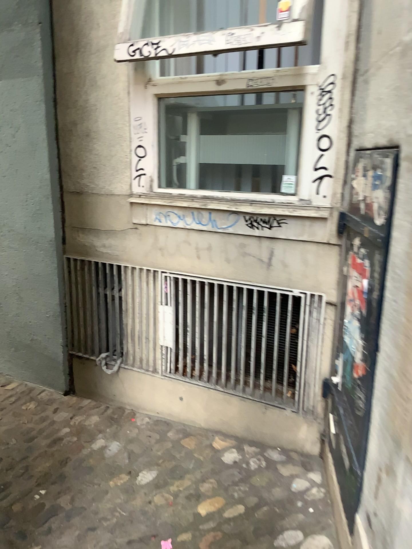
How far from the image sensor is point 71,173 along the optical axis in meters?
2.54

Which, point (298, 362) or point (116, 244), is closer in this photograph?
point (298, 362)

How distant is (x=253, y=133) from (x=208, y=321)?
3.14 feet

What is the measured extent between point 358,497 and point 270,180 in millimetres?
1294

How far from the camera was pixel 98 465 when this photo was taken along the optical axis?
2.21 meters

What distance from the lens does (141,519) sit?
187cm

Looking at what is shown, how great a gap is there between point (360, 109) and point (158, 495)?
1.79 meters

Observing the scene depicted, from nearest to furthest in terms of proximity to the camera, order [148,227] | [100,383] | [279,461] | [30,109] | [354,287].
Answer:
[354,287] → [279,461] → [148,227] → [30,109] → [100,383]

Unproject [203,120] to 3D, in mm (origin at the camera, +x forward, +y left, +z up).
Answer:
(2219, 6, 721)

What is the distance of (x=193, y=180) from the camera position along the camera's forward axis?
2.33 meters

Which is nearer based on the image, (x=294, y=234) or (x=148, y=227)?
(x=294, y=234)

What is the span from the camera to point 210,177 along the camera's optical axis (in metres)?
2.16

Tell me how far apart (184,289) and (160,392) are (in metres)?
0.60

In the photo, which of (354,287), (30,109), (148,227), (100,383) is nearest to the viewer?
(354,287)

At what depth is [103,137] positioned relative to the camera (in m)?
2.39

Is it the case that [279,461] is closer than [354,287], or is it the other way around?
[354,287]

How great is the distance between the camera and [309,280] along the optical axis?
79.1 inches

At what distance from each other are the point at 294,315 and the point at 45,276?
1.55 metres

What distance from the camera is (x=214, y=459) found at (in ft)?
7.21

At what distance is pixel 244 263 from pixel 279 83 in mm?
798

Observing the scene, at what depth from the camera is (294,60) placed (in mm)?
2217

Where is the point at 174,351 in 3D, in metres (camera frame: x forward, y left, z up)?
(2.49, 0.17, -0.45)

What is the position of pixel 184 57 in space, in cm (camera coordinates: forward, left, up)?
(224, 10, 103)
